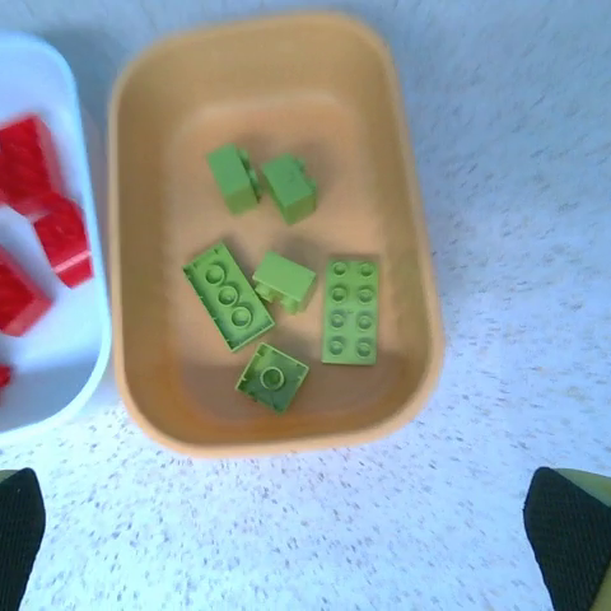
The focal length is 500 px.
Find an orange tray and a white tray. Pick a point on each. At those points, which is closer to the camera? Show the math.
Orange tray: pixel (162, 369), depth ≈ 29.6 cm
White tray: pixel (42, 89), depth ≈ 33.4 cm
Depths: 29.6 < 33.4
Answer: orange tray
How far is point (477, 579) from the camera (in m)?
0.27
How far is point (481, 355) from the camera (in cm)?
29.8
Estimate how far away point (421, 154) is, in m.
0.33
